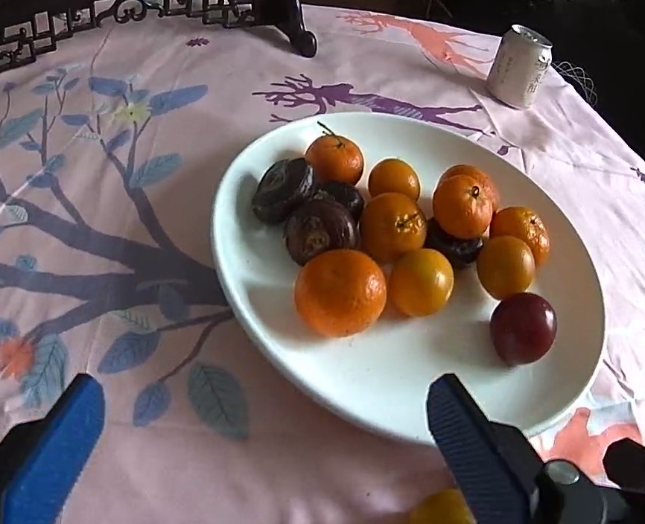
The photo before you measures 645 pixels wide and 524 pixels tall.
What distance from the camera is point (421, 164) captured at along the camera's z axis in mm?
346

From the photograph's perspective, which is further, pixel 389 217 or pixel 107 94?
pixel 107 94

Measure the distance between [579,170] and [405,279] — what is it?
29.8 cm

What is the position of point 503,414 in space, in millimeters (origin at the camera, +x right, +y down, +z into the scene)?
(96, 78, 215)

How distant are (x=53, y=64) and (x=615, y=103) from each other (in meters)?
1.49

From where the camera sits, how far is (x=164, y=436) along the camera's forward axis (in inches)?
7.43

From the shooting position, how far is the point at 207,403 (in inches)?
8.06

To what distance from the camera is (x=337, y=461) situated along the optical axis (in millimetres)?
198

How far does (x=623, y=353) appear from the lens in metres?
0.27

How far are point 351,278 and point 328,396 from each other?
0.06m

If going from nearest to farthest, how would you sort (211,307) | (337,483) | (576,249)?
(337,483)
(211,307)
(576,249)

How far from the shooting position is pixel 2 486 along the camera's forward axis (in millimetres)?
61

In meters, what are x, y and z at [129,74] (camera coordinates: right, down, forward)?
(-0.180, -0.181, 0.383)

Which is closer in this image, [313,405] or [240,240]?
[313,405]

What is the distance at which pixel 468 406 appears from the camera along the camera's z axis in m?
0.10

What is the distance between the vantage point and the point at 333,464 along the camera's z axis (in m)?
0.20

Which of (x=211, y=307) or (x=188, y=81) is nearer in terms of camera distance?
(x=211, y=307)

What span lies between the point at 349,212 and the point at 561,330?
0.15 m

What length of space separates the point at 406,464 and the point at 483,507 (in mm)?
129

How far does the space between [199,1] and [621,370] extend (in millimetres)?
537

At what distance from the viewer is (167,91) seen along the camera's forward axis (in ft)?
1.21

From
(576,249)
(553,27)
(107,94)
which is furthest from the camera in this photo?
(553,27)

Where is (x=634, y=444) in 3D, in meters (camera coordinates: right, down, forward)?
(0.114, 0.064, 0.126)
